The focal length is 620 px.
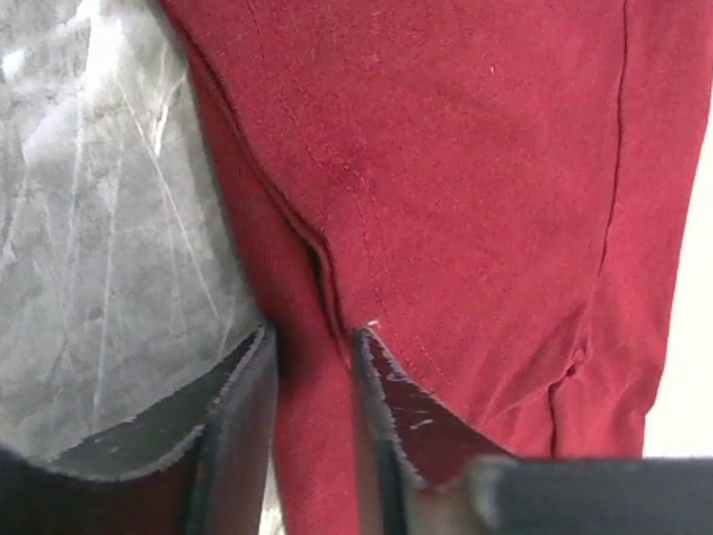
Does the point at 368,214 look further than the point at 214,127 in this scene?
Yes

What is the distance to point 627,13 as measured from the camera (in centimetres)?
21.4

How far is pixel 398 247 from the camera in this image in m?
0.17

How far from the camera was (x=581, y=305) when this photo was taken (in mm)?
244

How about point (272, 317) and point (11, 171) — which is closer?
point (11, 171)

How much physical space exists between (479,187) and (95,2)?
11.6cm

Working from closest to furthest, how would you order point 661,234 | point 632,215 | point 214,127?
point 214,127 < point 632,215 < point 661,234

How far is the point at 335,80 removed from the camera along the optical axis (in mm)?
138

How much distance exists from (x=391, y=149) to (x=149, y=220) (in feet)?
0.21

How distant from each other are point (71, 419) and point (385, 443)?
74mm

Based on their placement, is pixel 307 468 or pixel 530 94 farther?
pixel 530 94

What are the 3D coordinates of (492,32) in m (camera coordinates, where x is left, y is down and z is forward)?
(-0.037, -0.064, 0.166)

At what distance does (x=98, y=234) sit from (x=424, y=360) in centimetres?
10.6

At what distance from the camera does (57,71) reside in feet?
0.33

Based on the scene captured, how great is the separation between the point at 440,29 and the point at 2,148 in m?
0.10

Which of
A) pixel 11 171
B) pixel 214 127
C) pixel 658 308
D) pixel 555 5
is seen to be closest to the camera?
pixel 11 171

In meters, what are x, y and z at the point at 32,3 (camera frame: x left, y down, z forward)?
(0.052, -0.042, 0.095)

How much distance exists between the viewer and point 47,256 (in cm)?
10.8

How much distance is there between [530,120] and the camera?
18.8 cm

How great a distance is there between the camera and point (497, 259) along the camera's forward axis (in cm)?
19.7

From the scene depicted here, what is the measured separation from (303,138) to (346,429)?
8.1 cm

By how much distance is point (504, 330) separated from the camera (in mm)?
213

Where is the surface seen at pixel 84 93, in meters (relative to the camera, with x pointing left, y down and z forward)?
(0.047, -0.030, 0.105)
